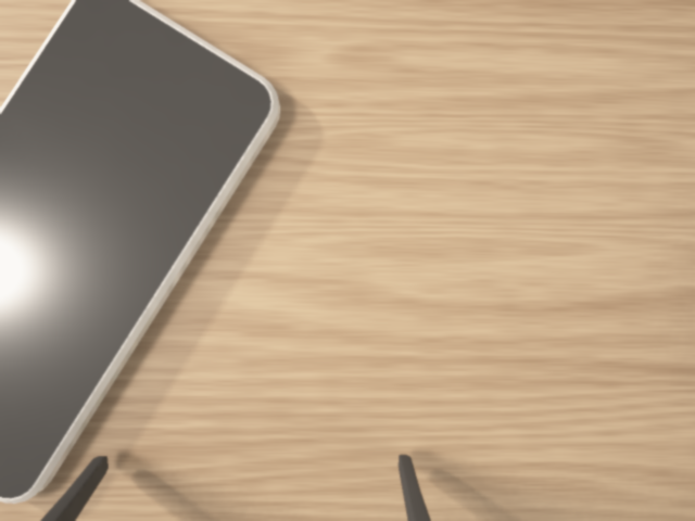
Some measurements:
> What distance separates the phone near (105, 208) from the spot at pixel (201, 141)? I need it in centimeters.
3.4
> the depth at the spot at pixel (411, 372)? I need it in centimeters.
16.8
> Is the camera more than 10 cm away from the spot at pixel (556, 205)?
Yes.
